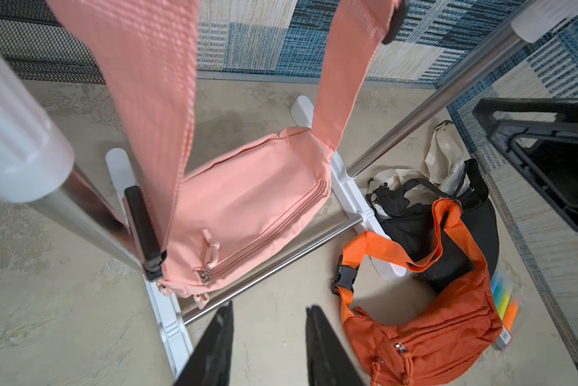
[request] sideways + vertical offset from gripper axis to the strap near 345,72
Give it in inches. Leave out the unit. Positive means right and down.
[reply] [+2.3, -2.4]
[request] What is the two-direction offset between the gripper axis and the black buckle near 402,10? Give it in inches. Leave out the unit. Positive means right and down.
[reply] [+2.7, -3.8]
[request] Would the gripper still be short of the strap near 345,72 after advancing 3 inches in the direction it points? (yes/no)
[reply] Yes.
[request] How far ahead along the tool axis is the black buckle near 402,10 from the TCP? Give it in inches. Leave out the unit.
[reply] 3.7
